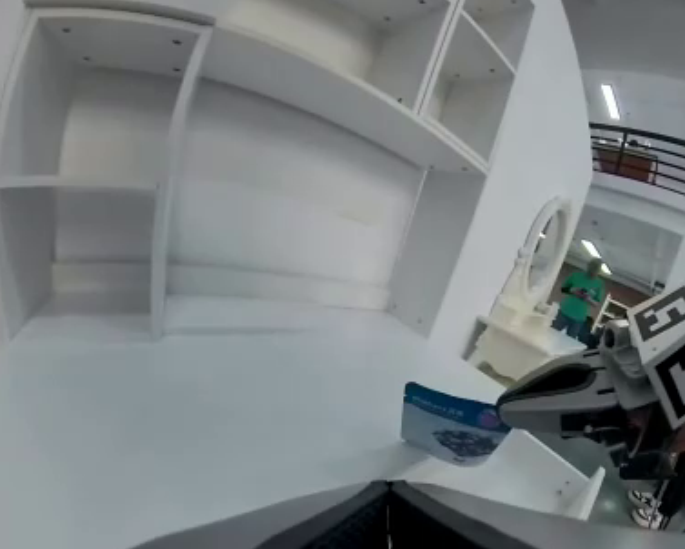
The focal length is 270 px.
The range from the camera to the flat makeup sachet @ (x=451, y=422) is 24.2 cm.
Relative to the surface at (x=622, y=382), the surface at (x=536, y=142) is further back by 104.4 cm.
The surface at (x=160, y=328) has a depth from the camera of 44.6 cm.
